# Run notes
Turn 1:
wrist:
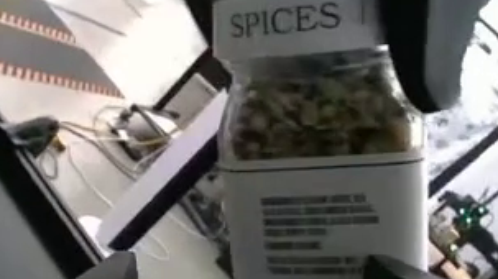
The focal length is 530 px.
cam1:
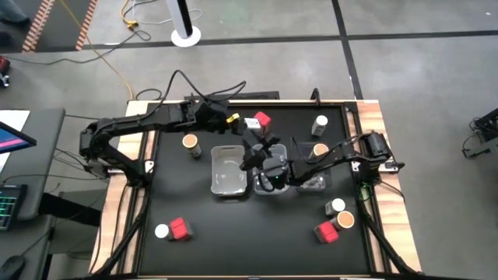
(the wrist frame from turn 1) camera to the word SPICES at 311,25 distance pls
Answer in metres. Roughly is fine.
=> 0.1 m
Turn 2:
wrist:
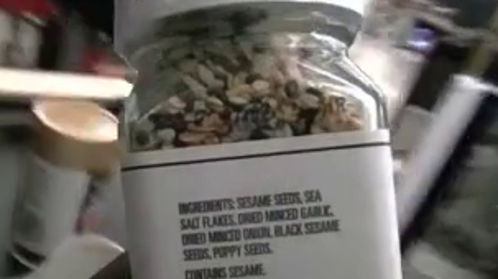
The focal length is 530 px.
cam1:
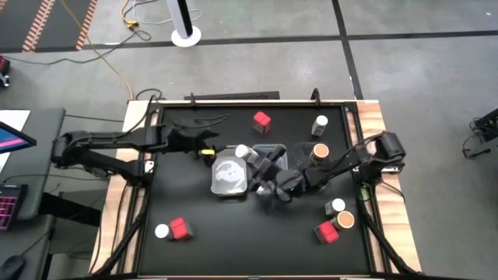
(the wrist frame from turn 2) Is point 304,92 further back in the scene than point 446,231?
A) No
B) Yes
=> A) No
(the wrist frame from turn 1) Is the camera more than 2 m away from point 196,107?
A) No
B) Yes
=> B) Yes
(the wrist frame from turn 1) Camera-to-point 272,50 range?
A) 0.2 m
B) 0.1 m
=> B) 0.1 m
